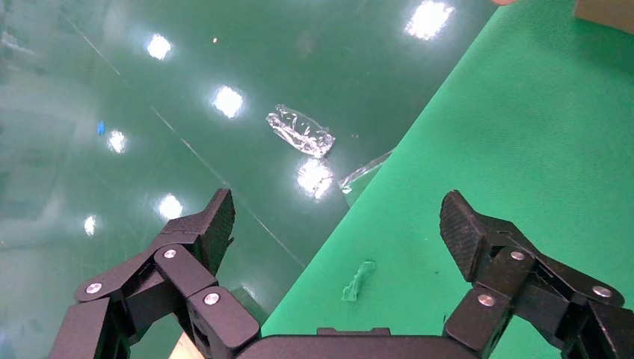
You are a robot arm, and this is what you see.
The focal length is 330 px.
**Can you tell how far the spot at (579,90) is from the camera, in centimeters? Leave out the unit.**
20.7

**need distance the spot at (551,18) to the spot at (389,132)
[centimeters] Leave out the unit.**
12.8

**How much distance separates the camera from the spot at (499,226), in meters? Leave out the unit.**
0.125

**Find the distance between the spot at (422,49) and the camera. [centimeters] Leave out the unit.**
24.4

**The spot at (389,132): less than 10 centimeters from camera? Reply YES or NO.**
NO.

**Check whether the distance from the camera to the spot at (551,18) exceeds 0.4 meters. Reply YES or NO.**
NO.

